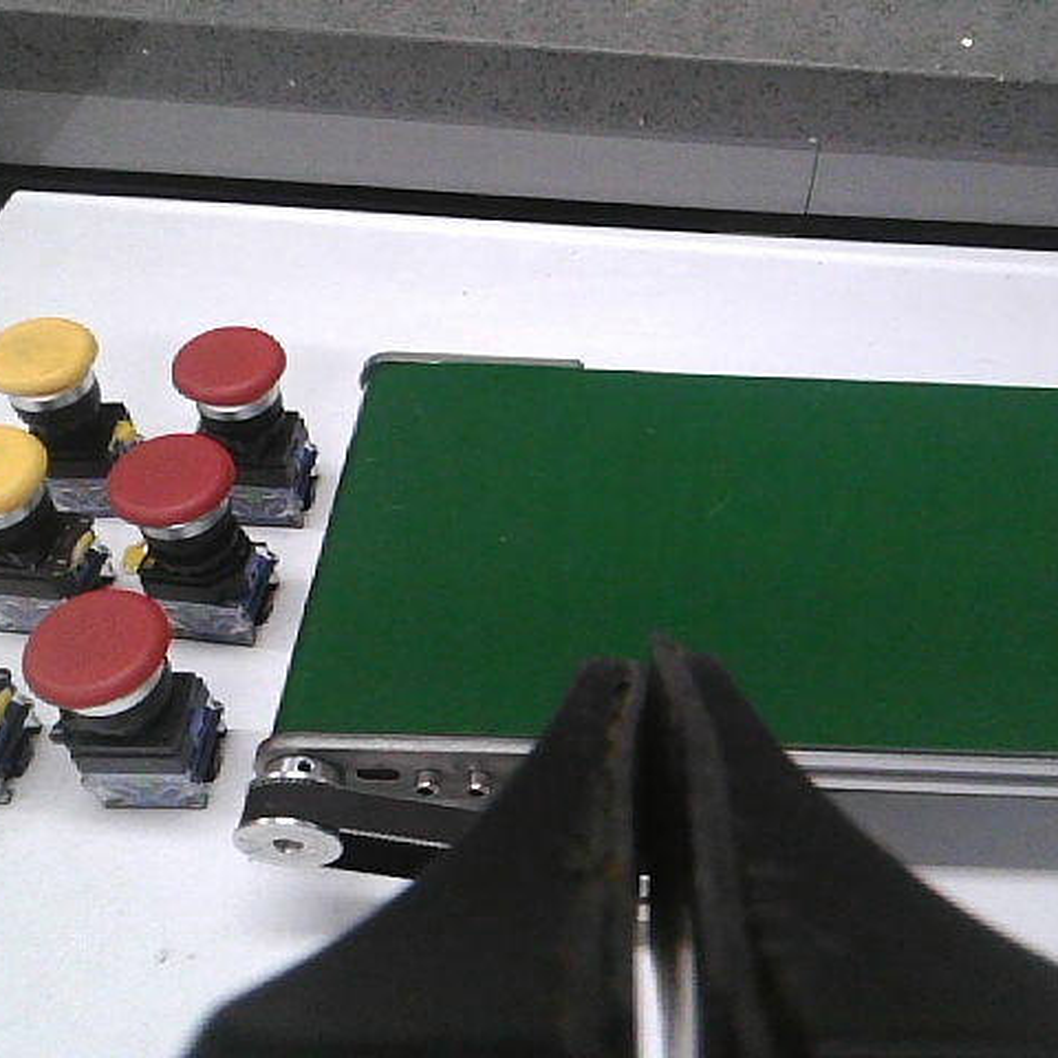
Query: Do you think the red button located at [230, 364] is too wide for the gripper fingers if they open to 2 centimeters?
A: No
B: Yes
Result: B
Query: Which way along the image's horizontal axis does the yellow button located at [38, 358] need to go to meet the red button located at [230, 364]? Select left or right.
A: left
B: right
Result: B
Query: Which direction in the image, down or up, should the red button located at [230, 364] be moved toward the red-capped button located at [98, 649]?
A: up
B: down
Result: B
